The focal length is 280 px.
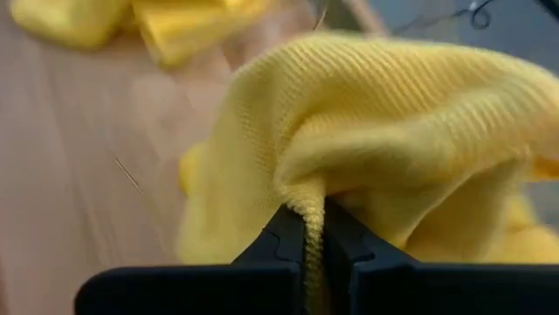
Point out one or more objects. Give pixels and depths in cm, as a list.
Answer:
- yellow towel (384,149): 8.9 cm

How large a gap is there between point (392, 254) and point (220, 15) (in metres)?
0.239

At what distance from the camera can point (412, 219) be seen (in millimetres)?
100

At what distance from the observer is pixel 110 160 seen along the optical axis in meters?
0.237

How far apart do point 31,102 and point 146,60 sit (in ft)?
0.371

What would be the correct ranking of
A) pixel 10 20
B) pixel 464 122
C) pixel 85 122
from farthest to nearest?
pixel 10 20 → pixel 85 122 → pixel 464 122

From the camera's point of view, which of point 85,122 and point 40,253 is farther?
point 85,122

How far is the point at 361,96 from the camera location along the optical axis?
96 mm

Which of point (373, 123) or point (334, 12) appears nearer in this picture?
point (373, 123)

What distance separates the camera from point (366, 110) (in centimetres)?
9.8

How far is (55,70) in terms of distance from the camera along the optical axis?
0.886 feet

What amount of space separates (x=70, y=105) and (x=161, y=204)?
0.135 m

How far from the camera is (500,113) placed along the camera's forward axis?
3.46 inches

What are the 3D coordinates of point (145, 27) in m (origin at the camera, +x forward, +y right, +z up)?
(0.248, -0.123, 0.114)

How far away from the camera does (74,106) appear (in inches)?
10.09

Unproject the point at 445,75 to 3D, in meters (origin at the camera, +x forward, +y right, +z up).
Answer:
(0.095, 0.054, 0.028)

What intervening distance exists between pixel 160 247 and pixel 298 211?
168mm

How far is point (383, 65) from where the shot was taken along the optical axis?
93 mm
